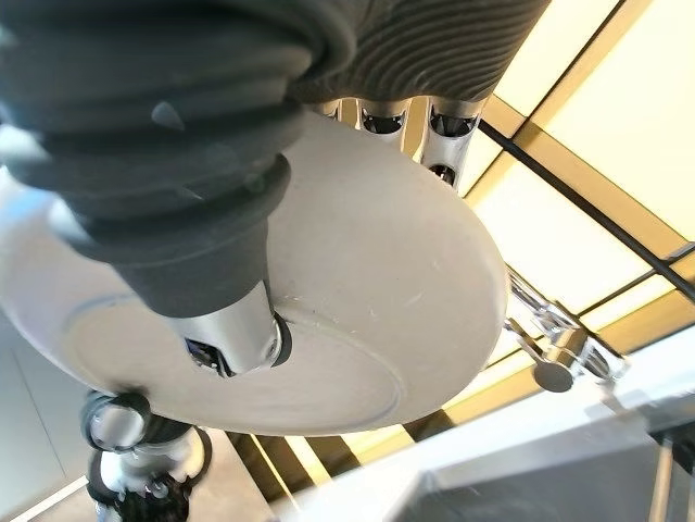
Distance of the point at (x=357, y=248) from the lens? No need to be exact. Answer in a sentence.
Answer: In camera coordinates, the point at (x=357, y=248) has a depth of 10 cm.
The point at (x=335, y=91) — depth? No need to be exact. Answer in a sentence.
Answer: From the viewpoint of this photo, the point at (x=335, y=91) is 8 cm away.
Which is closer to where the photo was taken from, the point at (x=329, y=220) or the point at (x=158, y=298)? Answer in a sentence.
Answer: Of the two, the point at (x=329, y=220) and the point at (x=158, y=298), the one nearest the camera is the point at (x=158, y=298).
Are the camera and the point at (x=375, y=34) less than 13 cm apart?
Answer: yes
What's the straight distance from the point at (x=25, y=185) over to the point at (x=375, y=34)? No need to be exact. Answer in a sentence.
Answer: The distance from the point at (x=25, y=185) to the point at (x=375, y=34) is 6 cm.
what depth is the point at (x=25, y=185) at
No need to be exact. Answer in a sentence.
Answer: Looking through the camera, the point at (x=25, y=185) is about 5 cm away.
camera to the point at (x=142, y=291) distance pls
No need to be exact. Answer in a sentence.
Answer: The distance between the camera and the point at (x=142, y=291) comes out to 7 cm.
